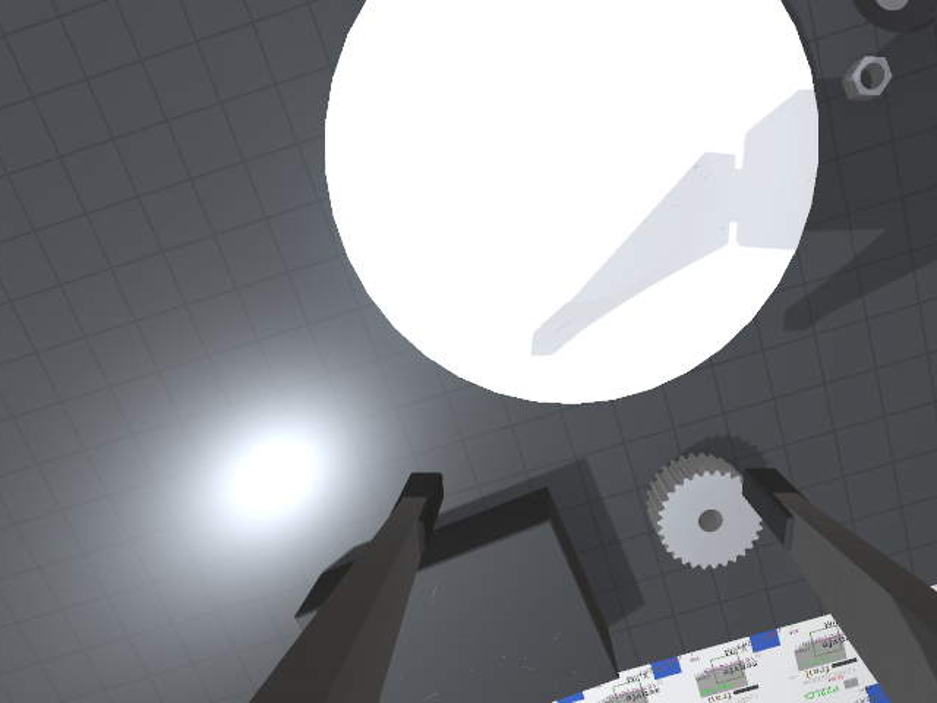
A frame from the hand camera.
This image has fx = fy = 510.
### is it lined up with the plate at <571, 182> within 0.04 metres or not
No.

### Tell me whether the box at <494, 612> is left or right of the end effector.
left

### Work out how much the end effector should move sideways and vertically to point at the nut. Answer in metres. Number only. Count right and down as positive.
(+0.111, -0.125)

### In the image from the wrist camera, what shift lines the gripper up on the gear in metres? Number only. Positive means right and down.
(+0.048, +0.034)

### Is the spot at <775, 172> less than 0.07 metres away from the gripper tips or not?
No.

